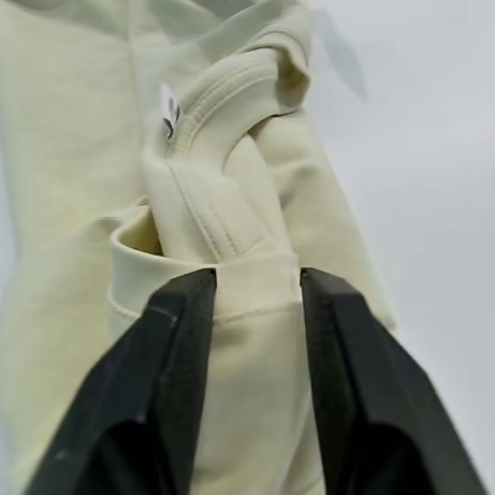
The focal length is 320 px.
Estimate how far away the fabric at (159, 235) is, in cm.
13.3
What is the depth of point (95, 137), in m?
0.154
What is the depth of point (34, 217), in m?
0.133
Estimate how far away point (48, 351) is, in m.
0.110
